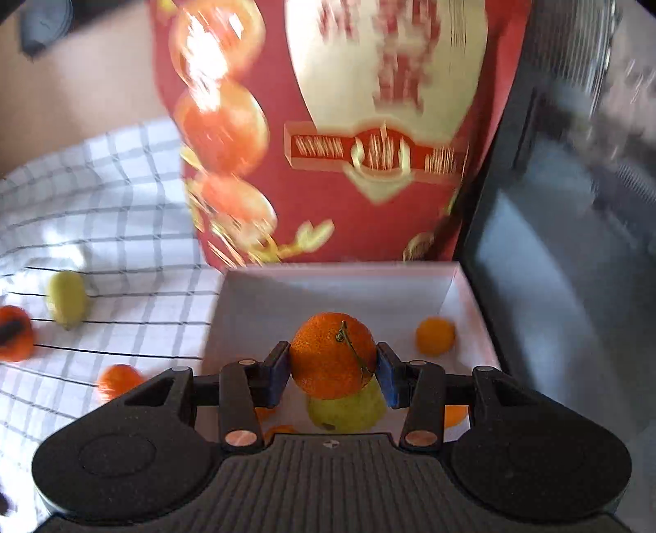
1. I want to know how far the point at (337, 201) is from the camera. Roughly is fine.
The point at (337, 201) sits about 8 in away.
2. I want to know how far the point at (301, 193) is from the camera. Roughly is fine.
The point at (301, 193) sits about 8 in away.
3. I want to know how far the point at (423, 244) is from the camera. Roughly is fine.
The point at (423, 244) sits about 9 in away.
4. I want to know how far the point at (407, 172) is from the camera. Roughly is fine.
The point at (407, 172) sits about 7 in away.
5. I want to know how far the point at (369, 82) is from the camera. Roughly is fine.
The point at (369, 82) sits about 6 in away.
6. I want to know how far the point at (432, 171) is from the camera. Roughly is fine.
The point at (432, 171) sits about 7 in away.
